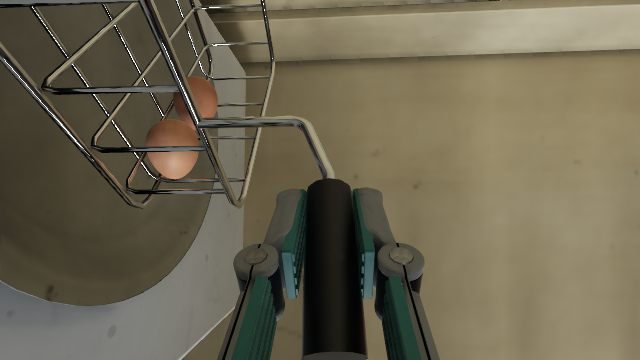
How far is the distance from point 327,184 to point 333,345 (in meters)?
0.06

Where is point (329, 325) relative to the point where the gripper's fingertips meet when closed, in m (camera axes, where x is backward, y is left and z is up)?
(0.039, 0.001, -0.025)

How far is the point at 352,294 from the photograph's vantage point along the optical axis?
104mm

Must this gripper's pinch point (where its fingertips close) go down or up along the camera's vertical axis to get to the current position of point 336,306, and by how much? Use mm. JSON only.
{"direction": "down", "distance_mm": 20}

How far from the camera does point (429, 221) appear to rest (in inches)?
36.79

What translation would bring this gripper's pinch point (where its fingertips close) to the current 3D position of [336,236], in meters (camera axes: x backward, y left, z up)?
(0.018, -0.002, 0.000)

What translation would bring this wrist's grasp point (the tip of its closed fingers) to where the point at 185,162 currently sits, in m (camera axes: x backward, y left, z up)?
(-0.128, 0.121, 0.037)

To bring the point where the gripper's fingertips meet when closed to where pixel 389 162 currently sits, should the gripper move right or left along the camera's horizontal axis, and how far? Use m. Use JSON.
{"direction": "right", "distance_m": 0.216}

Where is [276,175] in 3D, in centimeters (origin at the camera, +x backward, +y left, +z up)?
(-97.4, 14.0, 1.4)

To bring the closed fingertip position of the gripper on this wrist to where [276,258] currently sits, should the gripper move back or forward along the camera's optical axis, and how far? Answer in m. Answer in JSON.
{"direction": "back", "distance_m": 0.034}

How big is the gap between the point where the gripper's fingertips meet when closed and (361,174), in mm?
836

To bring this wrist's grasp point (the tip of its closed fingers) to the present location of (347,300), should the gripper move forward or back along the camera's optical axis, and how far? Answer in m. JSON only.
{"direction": "back", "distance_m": 0.033}

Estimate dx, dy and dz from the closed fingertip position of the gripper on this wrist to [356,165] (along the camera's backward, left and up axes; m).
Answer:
(-0.830, -0.112, 0.068)

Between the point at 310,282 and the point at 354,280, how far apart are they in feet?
0.05

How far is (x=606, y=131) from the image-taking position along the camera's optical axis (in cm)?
93.4

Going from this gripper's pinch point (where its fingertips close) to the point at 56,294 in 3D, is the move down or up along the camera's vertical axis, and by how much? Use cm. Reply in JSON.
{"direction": "down", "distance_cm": 6.2}

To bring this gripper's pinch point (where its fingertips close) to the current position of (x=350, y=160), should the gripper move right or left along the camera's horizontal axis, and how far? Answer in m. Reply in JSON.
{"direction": "right", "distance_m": 0.093}

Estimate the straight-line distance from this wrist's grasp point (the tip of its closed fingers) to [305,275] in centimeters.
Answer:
2.7

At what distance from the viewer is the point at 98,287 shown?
0.853 feet

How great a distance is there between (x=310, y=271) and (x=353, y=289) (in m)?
0.02
